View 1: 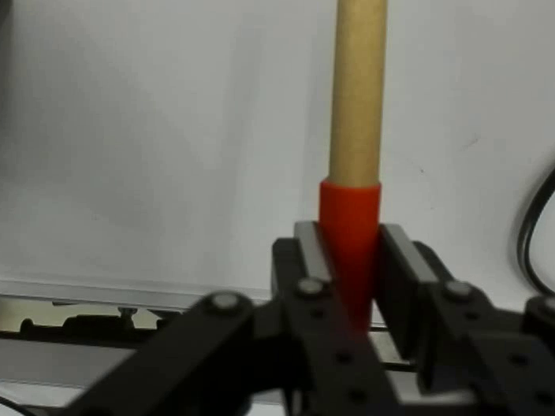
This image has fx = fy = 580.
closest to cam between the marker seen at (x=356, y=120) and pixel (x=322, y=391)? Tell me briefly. Going with pixel (x=322, y=391).
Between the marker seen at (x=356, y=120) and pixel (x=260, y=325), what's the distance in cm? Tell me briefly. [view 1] Straight line: 6.5 centimetres.
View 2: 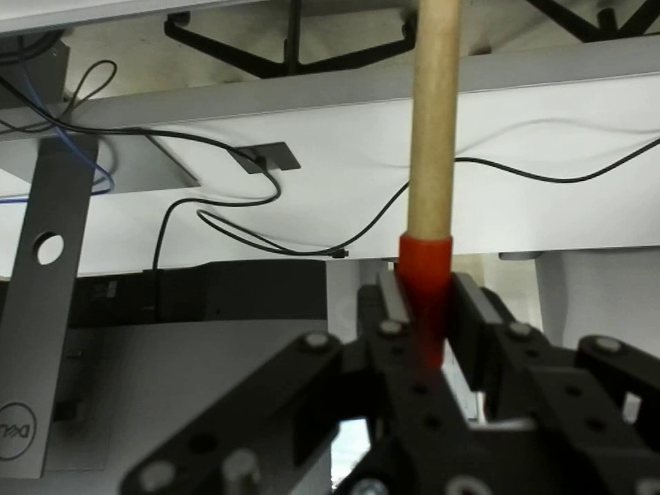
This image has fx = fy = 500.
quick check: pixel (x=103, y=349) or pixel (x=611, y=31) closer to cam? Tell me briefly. Pixel (x=103, y=349), by the look of it.
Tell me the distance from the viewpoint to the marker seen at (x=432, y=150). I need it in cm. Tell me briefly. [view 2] Somewhere near 15.4 centimetres.
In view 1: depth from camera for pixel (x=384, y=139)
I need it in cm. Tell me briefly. 30.6 centimetres, roughly.
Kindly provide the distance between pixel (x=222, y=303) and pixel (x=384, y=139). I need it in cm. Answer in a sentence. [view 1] My estimate is 20.5 centimetres.
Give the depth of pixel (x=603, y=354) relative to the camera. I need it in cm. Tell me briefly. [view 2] Approximately 11.6 centimetres.
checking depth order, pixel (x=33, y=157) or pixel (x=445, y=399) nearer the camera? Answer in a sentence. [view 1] Pixel (x=445, y=399) sits closer.
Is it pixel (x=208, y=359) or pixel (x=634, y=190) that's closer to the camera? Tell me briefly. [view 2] Closer: pixel (x=208, y=359)
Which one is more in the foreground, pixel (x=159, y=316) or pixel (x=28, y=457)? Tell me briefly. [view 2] Pixel (x=28, y=457), I think.
